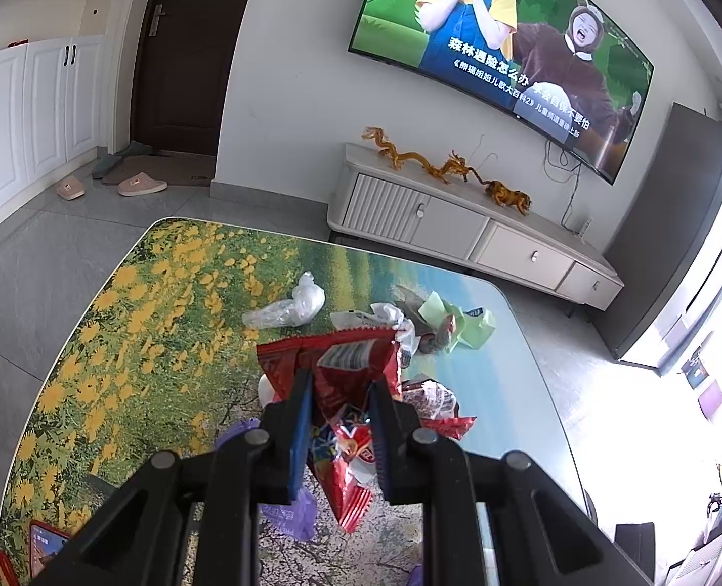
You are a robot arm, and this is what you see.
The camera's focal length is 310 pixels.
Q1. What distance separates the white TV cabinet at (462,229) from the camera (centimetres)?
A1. I'd estimate 123.7 cm.

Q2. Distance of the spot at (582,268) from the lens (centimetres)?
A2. Looks like 137.0 cm.

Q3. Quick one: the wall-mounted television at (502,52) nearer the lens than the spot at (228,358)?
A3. no

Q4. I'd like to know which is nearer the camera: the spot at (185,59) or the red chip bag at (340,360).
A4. That's the red chip bag at (340,360).

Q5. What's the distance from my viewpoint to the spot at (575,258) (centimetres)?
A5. The camera is 133.2 cm from the spot at (575,258).

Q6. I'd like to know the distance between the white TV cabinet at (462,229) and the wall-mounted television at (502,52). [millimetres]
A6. Estimated: 834 mm.

